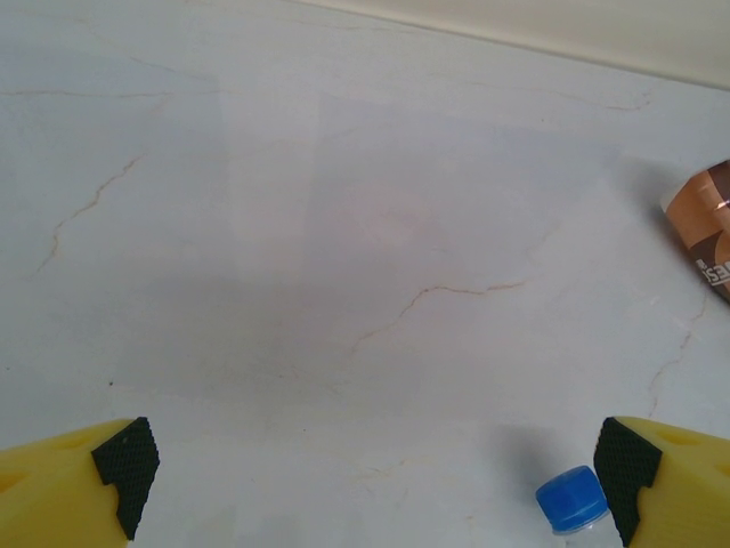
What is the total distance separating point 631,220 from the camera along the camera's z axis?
353 mm

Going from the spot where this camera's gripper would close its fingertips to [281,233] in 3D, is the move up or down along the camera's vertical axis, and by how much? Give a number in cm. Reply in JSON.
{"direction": "up", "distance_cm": 6.0}

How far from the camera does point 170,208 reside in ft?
0.923

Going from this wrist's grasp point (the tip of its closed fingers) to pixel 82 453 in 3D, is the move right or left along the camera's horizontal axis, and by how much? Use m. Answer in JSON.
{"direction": "left", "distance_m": 0.049}

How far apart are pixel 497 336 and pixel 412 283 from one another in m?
0.062

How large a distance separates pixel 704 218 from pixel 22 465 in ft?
1.257

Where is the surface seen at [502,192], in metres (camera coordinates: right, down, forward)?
(0.104, -0.062, 0.342)

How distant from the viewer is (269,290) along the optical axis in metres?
0.265

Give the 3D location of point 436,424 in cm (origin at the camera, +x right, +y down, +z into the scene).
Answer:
(3.8, 8.2, 24.3)

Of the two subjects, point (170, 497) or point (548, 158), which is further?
point (548, 158)

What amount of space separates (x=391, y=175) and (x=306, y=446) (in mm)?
197

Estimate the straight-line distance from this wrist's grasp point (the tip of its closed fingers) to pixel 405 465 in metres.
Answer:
0.152

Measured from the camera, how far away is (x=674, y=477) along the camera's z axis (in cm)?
7.0

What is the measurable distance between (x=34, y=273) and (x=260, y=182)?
14.1 cm

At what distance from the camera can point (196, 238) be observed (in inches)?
10.78

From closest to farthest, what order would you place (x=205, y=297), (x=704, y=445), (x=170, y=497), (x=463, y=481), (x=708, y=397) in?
(x=704, y=445), (x=170, y=497), (x=463, y=481), (x=205, y=297), (x=708, y=397)

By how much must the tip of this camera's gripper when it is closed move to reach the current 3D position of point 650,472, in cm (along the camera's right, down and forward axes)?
(4.7, -0.1, -1.7)

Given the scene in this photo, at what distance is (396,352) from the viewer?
0.260 m

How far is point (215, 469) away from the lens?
8.38 inches

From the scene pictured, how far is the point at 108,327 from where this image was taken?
0.237 meters

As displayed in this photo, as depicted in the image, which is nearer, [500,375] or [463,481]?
[463,481]

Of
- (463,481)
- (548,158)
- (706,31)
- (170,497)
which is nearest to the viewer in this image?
(170,497)

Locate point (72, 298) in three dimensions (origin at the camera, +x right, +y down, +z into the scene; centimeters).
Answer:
(-15.9, 1.4, 24.1)

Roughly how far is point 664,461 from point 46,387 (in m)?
0.252

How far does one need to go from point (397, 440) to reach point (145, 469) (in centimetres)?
16.3

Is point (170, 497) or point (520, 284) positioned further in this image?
point (520, 284)

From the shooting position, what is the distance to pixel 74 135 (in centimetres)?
29.7
